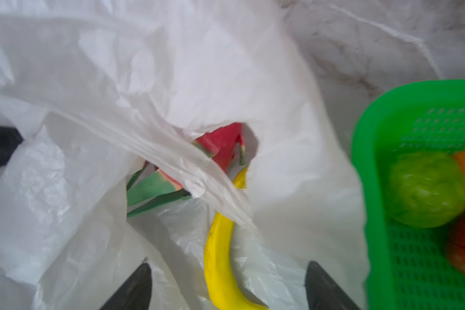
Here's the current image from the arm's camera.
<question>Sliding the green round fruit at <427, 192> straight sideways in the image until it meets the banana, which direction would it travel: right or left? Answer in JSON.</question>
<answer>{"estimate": "left"}</answer>
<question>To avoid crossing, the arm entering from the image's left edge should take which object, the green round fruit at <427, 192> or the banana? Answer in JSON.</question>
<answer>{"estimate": "the banana"}</answer>
